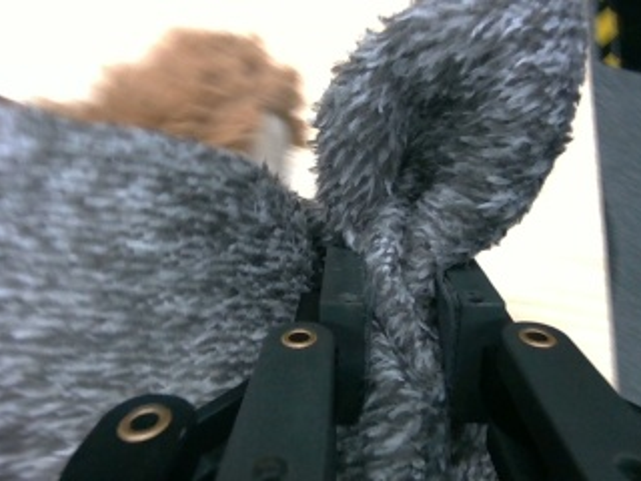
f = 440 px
**Question:** Give me the range from the camera to the point at (573, 361). Use inches.
**Answer:** 2.5

**Question:** What's the depth to the point at (81, 45) in inches?
**Answer:** 10.0

**Question:** The point at (469, 387) to the point at (621, 269), how far in inches?
**Answer:** 41.7

**Question:** What is the distance between the camera and the point at (469, 387) in inches?
**Answer:** 3.0

